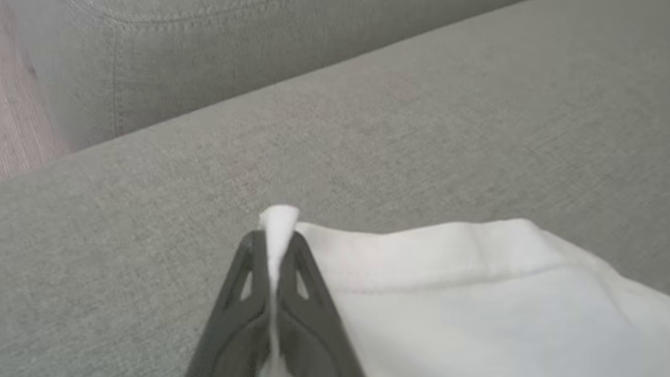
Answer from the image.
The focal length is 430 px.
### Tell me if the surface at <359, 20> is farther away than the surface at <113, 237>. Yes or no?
Yes

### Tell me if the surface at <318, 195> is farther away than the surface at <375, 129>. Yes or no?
No

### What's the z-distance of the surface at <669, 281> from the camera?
16.7 cm

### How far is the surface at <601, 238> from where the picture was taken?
17.4 cm

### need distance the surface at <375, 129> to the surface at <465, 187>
4.7 cm

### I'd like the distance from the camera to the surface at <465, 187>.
18.1 cm

